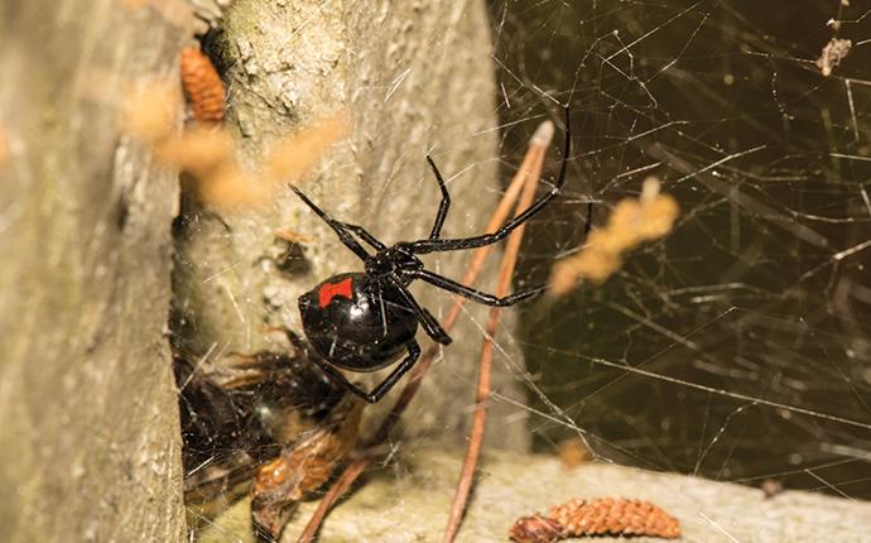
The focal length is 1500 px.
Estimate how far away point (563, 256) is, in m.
0.163
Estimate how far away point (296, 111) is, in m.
0.124
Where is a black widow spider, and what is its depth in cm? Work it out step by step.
Location: (386, 299)
Edge pixels: (311, 358), (568, 153)
Size in pixels = sqrt((568 - 311)^2 + (358 - 153)^2) = 329 px
True size: about 2.9 cm
Distance = focal length * true size / size in pixels = 1500 * 2.9 / 329 = 13.2 cm
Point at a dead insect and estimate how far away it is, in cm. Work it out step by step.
Location: (260, 432)
Edge pixels: (184, 465), (351, 397)
Size in pixels = sqrt((351 - 184)^2 + (465 - 397)^2) = 180 px
True size: about 1.6 cm
Distance = focal length * true size / size in pixels = 1500 * 1.6 / 180 = 13.3 cm
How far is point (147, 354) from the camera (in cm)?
10.8
